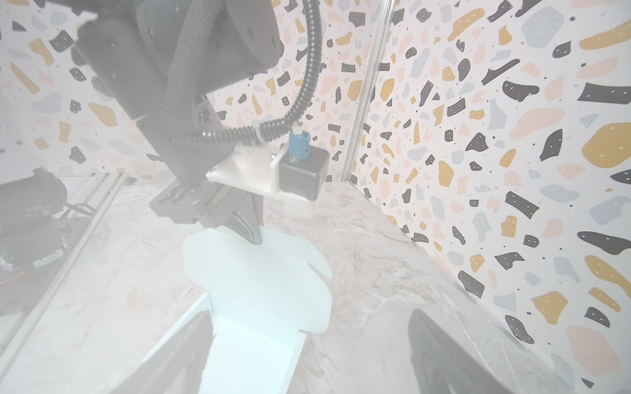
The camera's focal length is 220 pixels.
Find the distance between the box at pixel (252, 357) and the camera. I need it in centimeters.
29.9 cm, roughly.

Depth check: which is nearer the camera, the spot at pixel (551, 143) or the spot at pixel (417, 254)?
It's the spot at pixel (551, 143).

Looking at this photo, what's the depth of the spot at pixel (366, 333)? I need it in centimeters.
Its depth is about 35.9 cm.

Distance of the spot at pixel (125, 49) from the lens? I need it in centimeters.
The camera is 13.6 cm from the spot at pixel (125, 49).

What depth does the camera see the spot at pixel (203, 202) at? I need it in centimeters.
Looks like 16.6 cm.

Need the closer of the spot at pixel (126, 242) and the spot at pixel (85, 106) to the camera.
The spot at pixel (126, 242), by the look of it.

